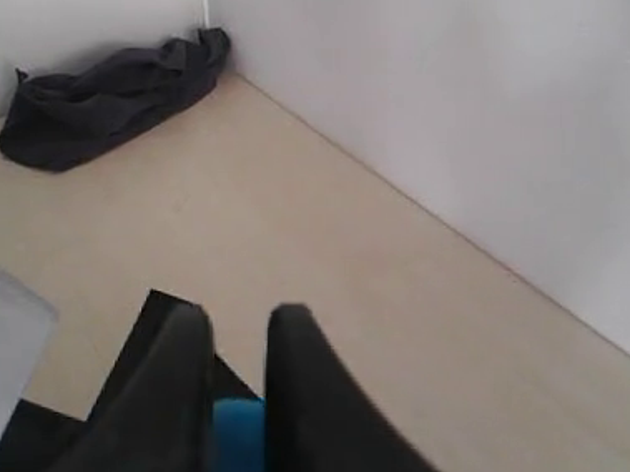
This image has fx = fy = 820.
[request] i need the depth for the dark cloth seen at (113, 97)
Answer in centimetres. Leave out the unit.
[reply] 74.5
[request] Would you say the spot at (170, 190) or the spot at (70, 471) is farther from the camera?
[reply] spot at (170, 190)
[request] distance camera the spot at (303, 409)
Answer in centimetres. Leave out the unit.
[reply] 8.7
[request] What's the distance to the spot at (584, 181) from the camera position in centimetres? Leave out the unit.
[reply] 48.2
